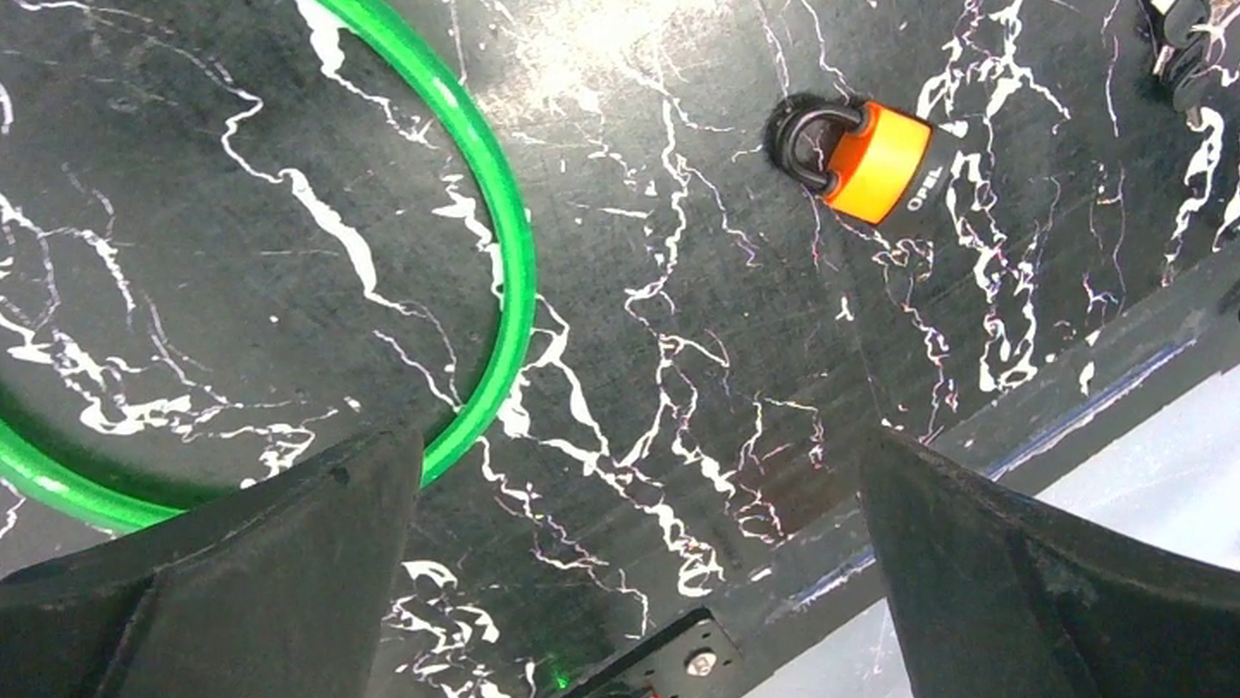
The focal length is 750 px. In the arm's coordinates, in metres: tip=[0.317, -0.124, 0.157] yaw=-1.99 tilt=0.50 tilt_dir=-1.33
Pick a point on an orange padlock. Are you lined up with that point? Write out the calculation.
Orange padlock: at (875, 164)
Going straight down, the gripper lands at: (488, 206)
Error right in the picture: about 0.146 m
Error up in the picture: about -0.001 m
Picture right, in the arm's axes = (cos(yaw), sin(yaw)) = (cos(-1.99), sin(-1.99)) = (-0.407, -0.913)
Picture up, in the arm's axes = (-sin(yaw), cos(yaw)) = (0.913, -0.407)
Move = error right * picture right + error up * picture up = 0.146 * (-0.407, -0.913) + (-0.001) * (0.913, -0.407) = (-0.060, -0.133) m
New position = tip + move = (0.317, -0.124) + (-0.060, -0.133) = (0.257, -0.257) m
Distance to move = sqrt((-0.060)^2 + (-0.133)^2) = 0.146 m
Lined up (within 0.02 m)? 0.146 >= 0.02, so no
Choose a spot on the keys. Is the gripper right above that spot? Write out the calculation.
Keys: at (1185, 31)
Going straight down, the gripper lands at: (488, 206)
Error right in the picture: about 0.315 m
Error up in the picture: about 0.034 m
Picture right, in the arm's axes = (cos(yaw), sin(yaw)) = (cos(-1.99), sin(-1.99)) = (-0.407, -0.913)
Picture up, in the arm's axes = (-sin(yaw), cos(yaw)) = (0.913, -0.407)
Move = error right * picture right + error up * picture up = 0.315 * (-0.407, -0.913) + 0.034 * (0.913, -0.407) = (-0.097, -0.301) m
New position = tip + move = (0.317, -0.124) + (-0.097, -0.301) = (0.220, -0.425) m
Distance to move = sqrt((-0.097)^2 + (-0.301)^2) = 0.316 m
Lined up (within 0.02 m)? 0.316 >= 0.02, so no
